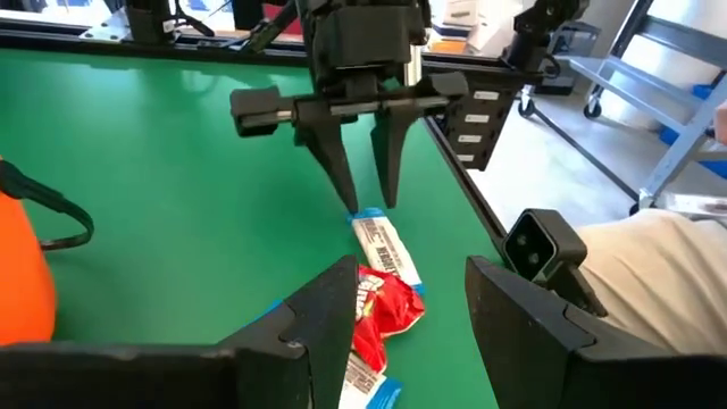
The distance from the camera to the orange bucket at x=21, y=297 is 15.8 centimeters.
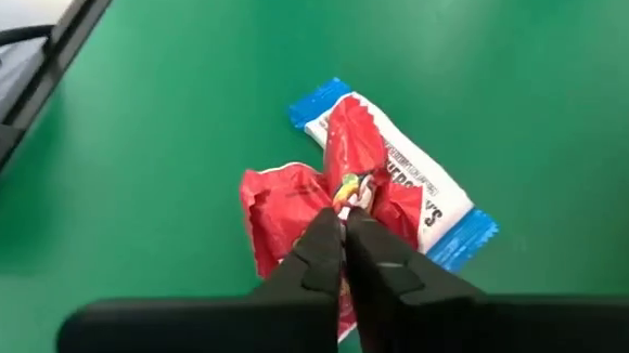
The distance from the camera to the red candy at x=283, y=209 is 11.2 centimeters.
